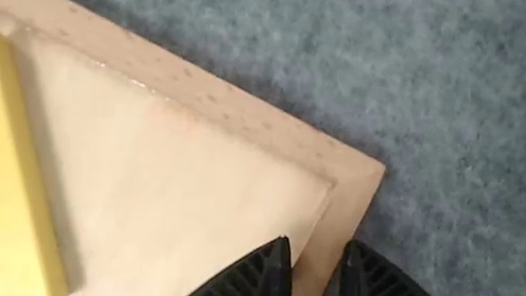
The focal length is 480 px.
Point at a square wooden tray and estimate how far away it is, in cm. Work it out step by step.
Pixel: (173, 171)
Edges: (48, 194), (373, 194)
Apparent size = 373 − 48 = 325 px
True size ≈ 8.6 cm
Distance from the camera = focal length × true size ÷ apparent size = 480 × 8.6 ÷ 325 = 12.7 cm
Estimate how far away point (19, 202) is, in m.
0.120
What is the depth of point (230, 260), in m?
0.131
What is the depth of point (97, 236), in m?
0.130
